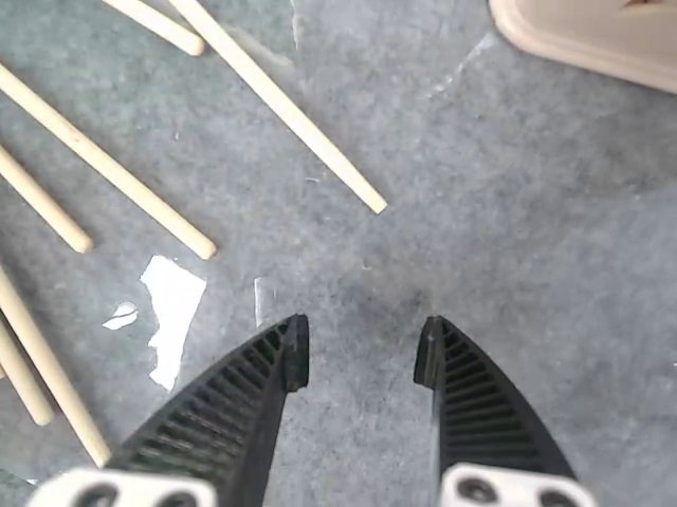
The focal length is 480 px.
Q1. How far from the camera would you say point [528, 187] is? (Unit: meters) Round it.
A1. Roughly 0.14 m from the viewpoint.

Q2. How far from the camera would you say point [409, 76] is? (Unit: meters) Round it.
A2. Roughly 0.14 m from the viewpoint.

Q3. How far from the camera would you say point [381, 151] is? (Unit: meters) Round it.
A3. Roughly 0.15 m from the viewpoint.

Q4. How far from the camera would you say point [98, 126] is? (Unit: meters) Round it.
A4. Roughly 0.15 m from the viewpoint.

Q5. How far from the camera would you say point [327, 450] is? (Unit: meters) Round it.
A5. Roughly 0.16 m from the viewpoint.

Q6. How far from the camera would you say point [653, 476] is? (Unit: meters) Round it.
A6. Roughly 0.15 m from the viewpoint.

